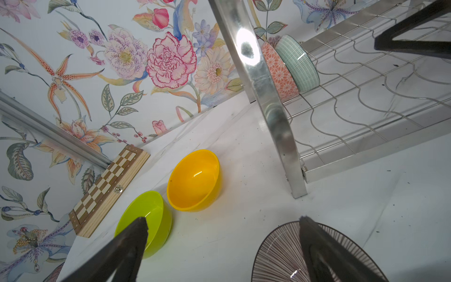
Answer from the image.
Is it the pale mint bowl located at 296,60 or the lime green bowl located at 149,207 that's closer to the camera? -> pale mint bowl
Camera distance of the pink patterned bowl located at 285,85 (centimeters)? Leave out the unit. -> 27.8
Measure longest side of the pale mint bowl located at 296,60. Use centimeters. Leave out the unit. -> 10.4
